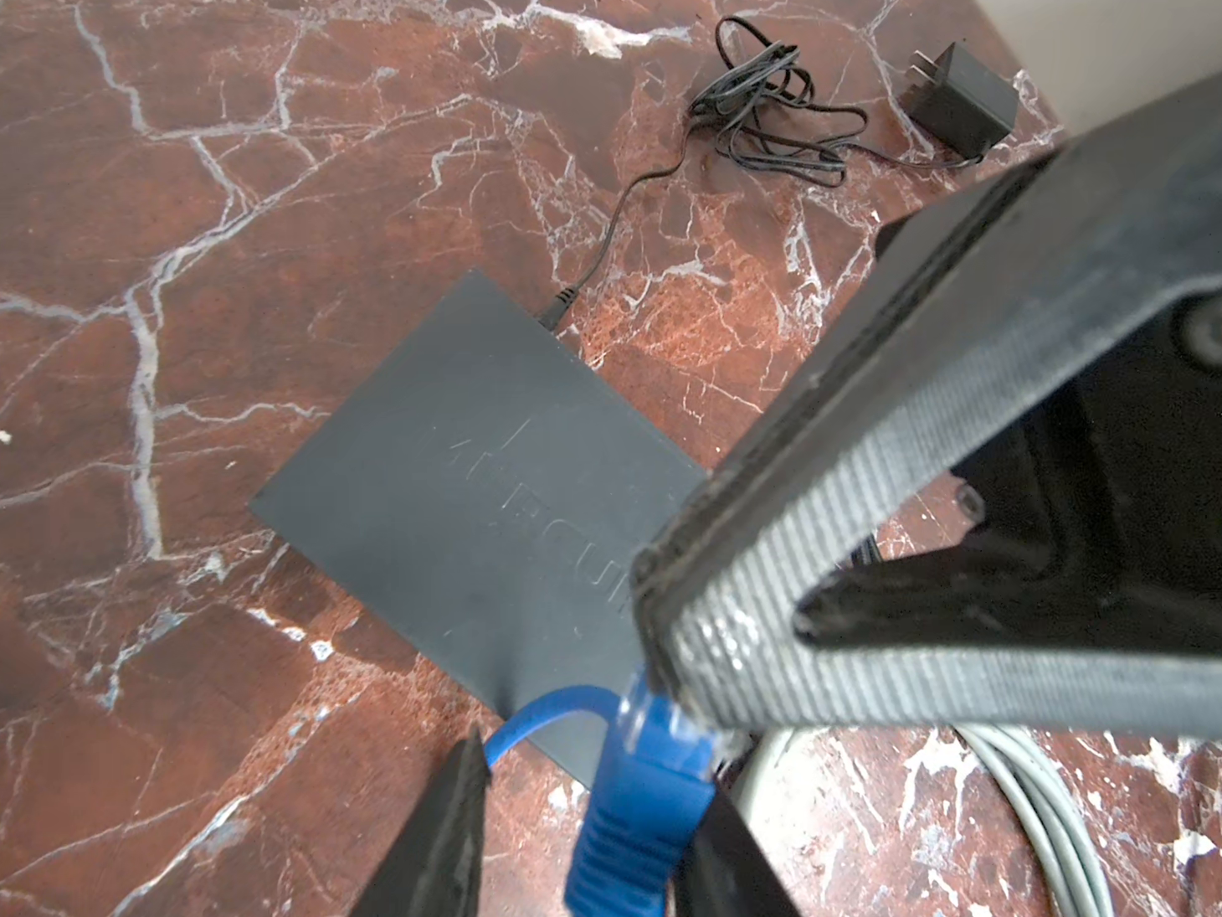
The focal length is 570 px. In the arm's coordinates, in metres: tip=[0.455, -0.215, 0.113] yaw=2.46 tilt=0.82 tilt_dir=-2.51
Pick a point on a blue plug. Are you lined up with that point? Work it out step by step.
Blue plug: pixel (635, 801)
Where the gripper would land, going straight down: (569, 776)
Gap right in the picture ≈ 0.002 m
Gap up in the picture ≈ 0.001 m
Picture right, in the arm's axes = (cos(yaw), sin(yaw)) = (cos(2.46), sin(2.46)) = (-0.777, 0.630)
Picture up, in the arm's axes = (-sin(yaw), cos(yaw)) = (-0.630, -0.777)
Move = gap right × picture right + gap up × picture up = 0.002 × (-0.777, 0.630) + 0.001 × (-0.630, -0.777) = (-0.002, 0.000) m
Goal = tip + move = (0.455, -0.215) + (-0.002, 0.000) = (0.453, -0.215) m
Distance to move = √((-0.002)² + 0.000²) = 0.002 m
Lined up (within 0.02 m)? 0.002 < 0.02, so yes
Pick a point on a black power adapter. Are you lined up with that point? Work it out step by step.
Black power adapter: pixel (957, 105)
Where the gripper would land, going straight down: (569, 776)
Gap right in the picture ≈ 0.248 m
Gap up in the picture ≈ 0.290 m
Picture right, in the arm's axes = (cos(yaw), sin(yaw)) = (cos(2.46), sin(2.46)) = (-0.777, 0.630)
Picture up, in the arm's axes = (-sin(yaw), cos(yaw)) = (-0.630, -0.777)
Move = gap right × picture right + gap up × picture up = 0.248 × (-0.777, 0.630) + 0.290 × (-0.630, -0.777) = (-0.375, -0.069) m
Goal = tip + move = (0.455, -0.215) + (-0.375, -0.069) = (0.080, -0.284) m
Distance to move = √((-0.375)² + (-0.069)²) = 0.381 m
Lined up (within 0.02 m)? 0.381 ≥ 0.02, so no
